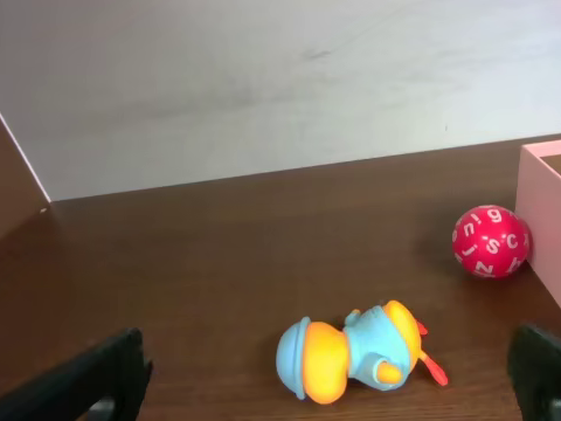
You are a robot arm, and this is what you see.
If a cover slid in from the right edge of the image, would the red numbered ball at pixel (x=490, y=233) be hidden before or after the duck toy at pixel (x=371, y=352)?
before
Suppose a light puff of air blows the red numbered ball at pixel (x=490, y=233) slightly toward the camera's left. Do the red numbered ball at pixel (x=490, y=233) and the duck toy at pixel (x=371, y=352) end up closer together or further apart?
closer together
